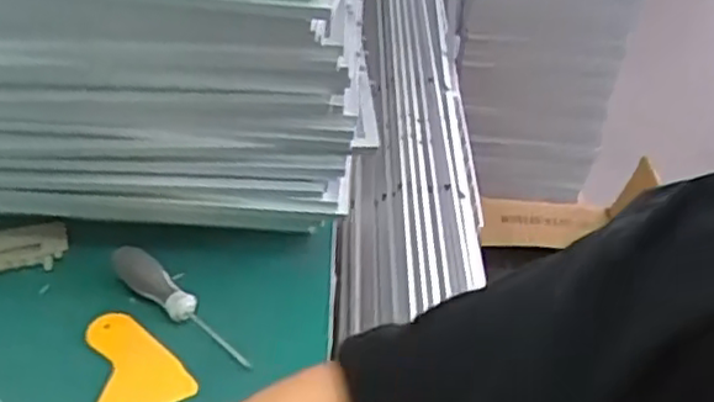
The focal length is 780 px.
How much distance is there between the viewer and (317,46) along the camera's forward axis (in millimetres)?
536

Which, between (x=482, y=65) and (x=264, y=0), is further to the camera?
(x=482, y=65)

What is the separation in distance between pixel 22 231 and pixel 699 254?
57.5 centimetres

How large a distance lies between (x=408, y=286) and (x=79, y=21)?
25.85 inches

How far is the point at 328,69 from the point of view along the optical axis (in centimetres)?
55.4

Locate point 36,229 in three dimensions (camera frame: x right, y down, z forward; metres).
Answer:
(-0.279, 0.025, 0.674)

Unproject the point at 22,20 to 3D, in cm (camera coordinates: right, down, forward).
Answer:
(-21.9, -11.9, 50.7)

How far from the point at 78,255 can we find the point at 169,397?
17.3 cm

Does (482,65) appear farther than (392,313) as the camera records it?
Yes

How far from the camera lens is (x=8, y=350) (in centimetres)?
59.3

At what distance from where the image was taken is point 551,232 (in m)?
1.26

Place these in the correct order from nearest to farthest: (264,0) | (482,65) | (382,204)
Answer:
(264,0), (382,204), (482,65)

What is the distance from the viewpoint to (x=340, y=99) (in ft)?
1.91

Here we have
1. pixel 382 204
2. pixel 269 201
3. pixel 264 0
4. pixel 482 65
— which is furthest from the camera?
pixel 482 65

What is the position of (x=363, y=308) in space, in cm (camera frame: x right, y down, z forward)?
(0.8, 14.5, 105.3)

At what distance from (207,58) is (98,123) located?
10.3 centimetres

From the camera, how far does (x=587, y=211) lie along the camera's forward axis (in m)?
1.27

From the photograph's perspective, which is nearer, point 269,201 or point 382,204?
point 269,201

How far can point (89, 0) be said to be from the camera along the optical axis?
0.50 metres

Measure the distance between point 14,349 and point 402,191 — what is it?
51.2 centimetres

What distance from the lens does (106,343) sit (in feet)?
1.96

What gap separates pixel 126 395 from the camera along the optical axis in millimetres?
564

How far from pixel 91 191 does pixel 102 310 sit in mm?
95
